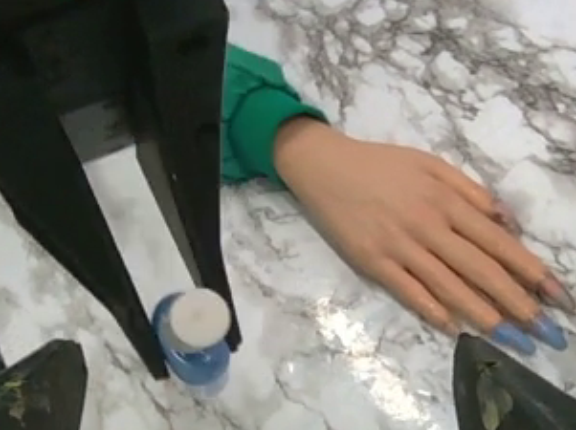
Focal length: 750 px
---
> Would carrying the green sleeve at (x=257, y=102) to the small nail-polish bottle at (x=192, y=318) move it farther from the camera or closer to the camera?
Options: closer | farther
closer
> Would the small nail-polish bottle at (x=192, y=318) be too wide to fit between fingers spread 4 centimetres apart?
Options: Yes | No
No
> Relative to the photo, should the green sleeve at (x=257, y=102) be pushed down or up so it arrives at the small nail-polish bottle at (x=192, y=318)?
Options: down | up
down
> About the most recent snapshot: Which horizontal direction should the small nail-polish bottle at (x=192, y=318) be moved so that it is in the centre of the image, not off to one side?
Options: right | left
right
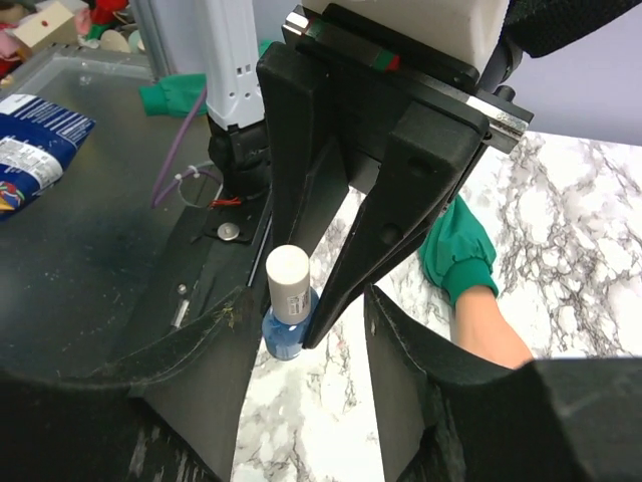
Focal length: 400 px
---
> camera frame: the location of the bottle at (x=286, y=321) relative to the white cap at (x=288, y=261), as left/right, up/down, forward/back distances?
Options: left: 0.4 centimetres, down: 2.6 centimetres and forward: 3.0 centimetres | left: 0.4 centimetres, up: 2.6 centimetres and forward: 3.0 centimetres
left: 0.4 centimetres, down: 2.6 centimetres and forward: 3.0 centimetres
